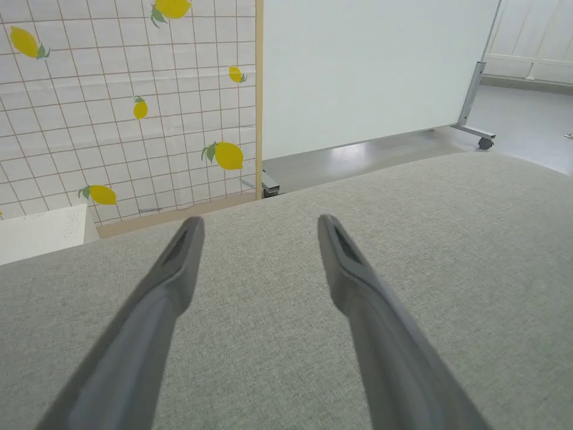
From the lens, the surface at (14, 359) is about fifteen centimetres away.
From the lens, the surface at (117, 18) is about fifty-one centimetres away.
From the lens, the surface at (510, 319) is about twenty-one centimetres away.
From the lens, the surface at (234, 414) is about fifteen centimetres away.
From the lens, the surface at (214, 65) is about sixty-four centimetres away.
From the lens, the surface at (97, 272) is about twenty-two centimetres away.
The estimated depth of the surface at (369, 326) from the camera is eight centimetres.
